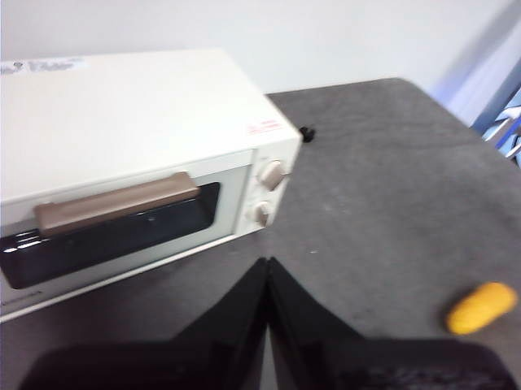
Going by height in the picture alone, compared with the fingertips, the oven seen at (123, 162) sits higher.
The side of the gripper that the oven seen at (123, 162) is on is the left.
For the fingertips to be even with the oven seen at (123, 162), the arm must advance 0.220 meters.
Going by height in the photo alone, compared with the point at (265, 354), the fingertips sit higher.
